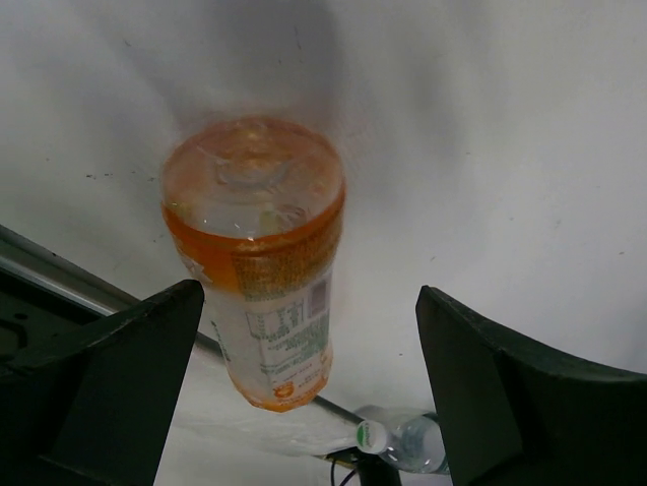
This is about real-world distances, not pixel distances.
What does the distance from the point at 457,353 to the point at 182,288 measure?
0.089 m

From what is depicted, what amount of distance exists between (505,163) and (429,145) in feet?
0.148

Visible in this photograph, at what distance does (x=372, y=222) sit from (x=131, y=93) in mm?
128

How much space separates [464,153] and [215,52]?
0.389ft

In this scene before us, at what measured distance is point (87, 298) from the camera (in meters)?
0.224

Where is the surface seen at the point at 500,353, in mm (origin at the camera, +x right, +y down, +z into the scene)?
(37, 23, 82)

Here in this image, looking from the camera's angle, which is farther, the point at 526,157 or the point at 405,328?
the point at 405,328

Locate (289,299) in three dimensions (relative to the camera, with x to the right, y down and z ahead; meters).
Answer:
(-0.013, 0.022, 0.158)

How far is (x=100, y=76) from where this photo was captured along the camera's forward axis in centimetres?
14.0

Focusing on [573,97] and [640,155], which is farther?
[640,155]

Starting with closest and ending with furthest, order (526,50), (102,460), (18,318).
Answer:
(102,460) → (526,50) → (18,318)

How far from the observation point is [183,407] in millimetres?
358

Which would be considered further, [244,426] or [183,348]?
[244,426]

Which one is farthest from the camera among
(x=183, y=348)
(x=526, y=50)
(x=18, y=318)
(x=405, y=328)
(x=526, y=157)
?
(x=405, y=328)

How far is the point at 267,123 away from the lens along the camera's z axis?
0.163m

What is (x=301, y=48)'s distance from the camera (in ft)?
0.467

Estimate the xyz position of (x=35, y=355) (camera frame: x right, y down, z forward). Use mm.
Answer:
(-57, 22, 78)

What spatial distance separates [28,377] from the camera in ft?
0.206

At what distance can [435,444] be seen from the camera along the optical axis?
18.93 inches

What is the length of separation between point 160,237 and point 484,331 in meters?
0.164

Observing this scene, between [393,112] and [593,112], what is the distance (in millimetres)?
96

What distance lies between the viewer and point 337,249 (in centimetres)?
23.0

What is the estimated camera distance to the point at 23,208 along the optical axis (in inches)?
7.00
